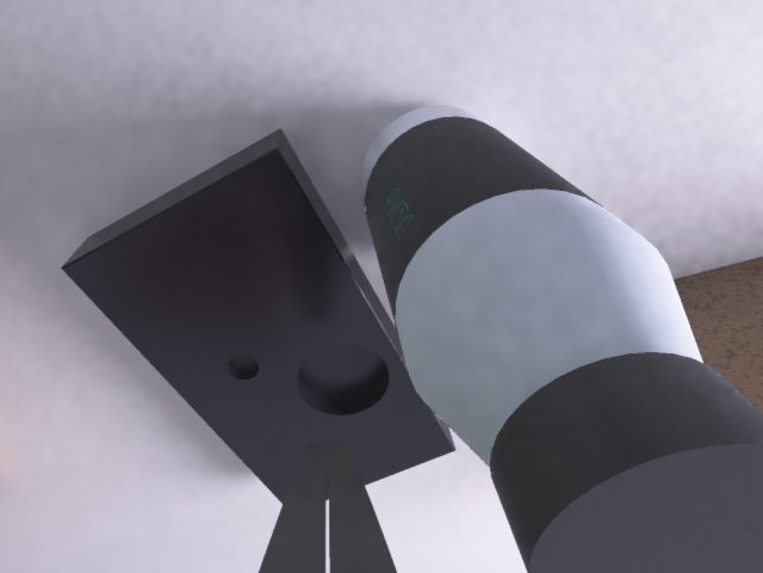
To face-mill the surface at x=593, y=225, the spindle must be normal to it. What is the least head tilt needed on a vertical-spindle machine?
70 deg
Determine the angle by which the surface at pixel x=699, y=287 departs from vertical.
0 deg
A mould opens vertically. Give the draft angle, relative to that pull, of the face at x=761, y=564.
90 deg
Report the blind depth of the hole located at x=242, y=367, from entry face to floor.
0.3 centimetres
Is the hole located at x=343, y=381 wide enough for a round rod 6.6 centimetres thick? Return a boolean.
False
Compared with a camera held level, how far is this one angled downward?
58 deg
